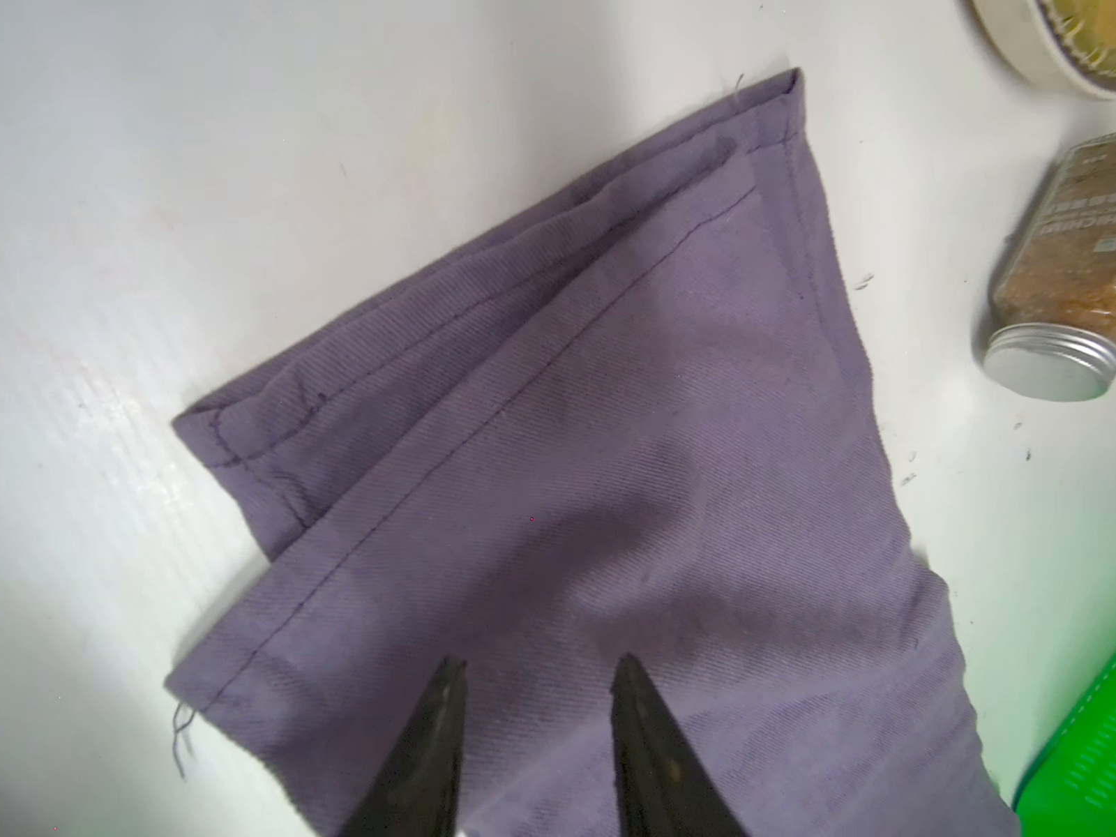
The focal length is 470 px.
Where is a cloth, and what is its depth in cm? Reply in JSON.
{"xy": [561, 466], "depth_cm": 15.1}
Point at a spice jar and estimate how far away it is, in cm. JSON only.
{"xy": [1091, 291], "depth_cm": 19.8}
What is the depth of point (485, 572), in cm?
14.6
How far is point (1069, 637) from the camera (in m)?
0.324
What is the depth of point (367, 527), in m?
0.132
